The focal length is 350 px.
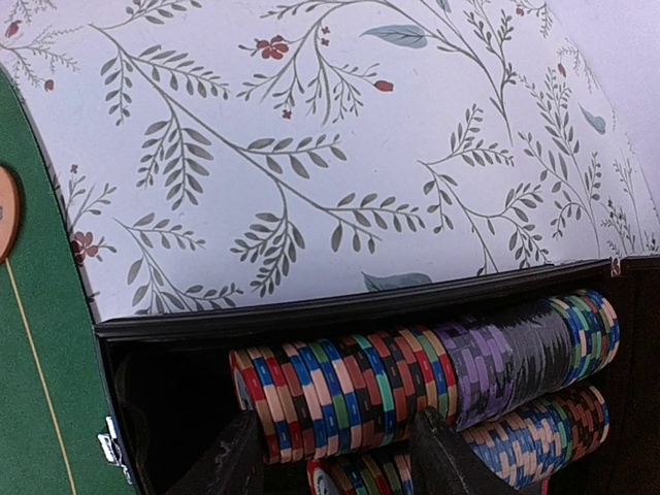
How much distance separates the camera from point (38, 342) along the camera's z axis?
10.8 cm

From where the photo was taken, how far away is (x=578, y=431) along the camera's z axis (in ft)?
0.348

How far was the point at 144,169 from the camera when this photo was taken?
0.122 metres

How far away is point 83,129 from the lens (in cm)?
11.7

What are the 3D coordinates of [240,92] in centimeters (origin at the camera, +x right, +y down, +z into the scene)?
(-3.7, -6.2, 13.0)

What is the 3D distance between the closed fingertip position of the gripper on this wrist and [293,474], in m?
0.053

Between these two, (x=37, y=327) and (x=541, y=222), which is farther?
(x=541, y=222)

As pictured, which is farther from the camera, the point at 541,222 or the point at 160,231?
the point at 541,222

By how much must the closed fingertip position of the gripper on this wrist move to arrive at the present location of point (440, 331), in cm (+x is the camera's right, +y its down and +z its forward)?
(3.3, -2.5, 1.3)

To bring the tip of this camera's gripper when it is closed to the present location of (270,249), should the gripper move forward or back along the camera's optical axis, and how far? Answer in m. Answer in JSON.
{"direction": "forward", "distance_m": 0.037}

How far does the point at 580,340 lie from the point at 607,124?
15.6cm

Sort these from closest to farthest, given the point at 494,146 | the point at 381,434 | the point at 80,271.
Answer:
the point at 381,434 → the point at 80,271 → the point at 494,146

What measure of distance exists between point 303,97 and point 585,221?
16.1cm

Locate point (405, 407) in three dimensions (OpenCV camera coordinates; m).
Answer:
(0.021, 0.047, 0.093)

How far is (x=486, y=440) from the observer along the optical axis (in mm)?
106

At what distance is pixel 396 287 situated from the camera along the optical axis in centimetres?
13.9

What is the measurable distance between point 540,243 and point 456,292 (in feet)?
0.258

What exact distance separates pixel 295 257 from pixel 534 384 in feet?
0.327

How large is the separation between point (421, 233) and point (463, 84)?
77mm

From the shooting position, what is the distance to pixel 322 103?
0.135m

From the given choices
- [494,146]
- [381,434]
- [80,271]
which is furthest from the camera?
[494,146]

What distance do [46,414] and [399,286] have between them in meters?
0.166

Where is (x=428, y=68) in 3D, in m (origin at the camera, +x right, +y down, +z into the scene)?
(0.045, -0.082, 0.145)

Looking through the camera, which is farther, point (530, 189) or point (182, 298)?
point (530, 189)

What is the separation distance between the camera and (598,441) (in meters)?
0.108

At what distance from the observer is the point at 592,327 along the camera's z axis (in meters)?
0.108

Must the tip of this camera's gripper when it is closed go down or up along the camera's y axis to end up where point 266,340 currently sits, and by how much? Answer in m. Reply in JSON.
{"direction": "up", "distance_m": 0.023}
